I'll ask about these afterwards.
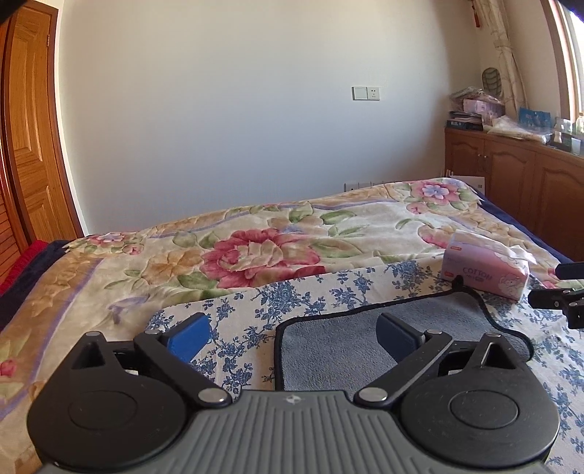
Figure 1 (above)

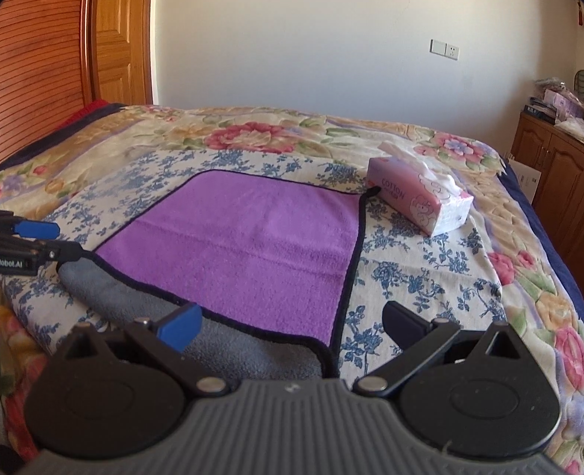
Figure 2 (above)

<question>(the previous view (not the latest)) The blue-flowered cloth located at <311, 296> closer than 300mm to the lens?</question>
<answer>no</answer>
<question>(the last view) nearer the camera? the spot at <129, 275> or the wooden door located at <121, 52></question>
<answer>the spot at <129, 275></answer>
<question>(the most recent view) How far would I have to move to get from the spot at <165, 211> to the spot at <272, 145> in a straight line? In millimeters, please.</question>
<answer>approximately 372mm</answer>
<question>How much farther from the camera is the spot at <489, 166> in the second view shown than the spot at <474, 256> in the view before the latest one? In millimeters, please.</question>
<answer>291mm</answer>
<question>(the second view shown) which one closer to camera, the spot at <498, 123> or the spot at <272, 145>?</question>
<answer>the spot at <272, 145></answer>
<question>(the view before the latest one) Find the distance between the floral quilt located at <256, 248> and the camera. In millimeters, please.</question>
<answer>approximately 629mm</answer>
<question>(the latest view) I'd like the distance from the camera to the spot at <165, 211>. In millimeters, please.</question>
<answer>approximately 342mm</answer>
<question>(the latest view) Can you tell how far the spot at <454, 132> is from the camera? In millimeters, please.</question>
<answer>approximately 1349mm</answer>
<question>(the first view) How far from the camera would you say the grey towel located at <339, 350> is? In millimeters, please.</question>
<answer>approximately 298mm</answer>
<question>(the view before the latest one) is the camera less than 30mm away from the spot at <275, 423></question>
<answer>no</answer>
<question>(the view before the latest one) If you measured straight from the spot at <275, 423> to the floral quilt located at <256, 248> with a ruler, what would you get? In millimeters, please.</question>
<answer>approximately 586mm</answer>
